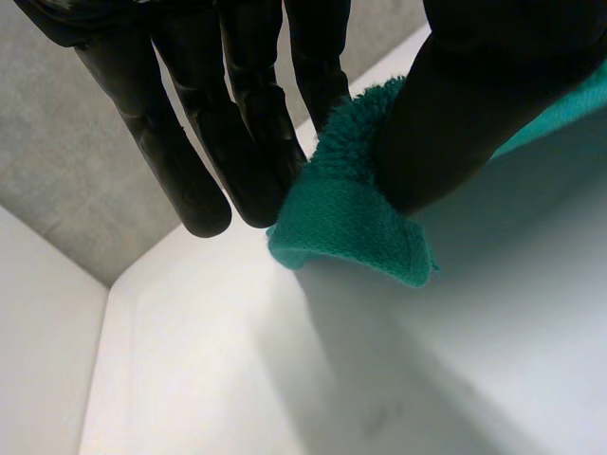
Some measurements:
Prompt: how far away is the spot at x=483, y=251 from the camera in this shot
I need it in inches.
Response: around 9.8 inches

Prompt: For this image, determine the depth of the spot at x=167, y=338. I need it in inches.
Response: around 16.3 inches

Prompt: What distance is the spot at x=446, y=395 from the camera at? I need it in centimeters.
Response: around 19.5 centimeters

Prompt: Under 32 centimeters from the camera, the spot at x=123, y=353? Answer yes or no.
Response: no

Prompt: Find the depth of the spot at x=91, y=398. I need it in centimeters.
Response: around 42.5 centimeters

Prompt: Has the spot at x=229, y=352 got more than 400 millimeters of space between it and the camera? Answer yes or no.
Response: no

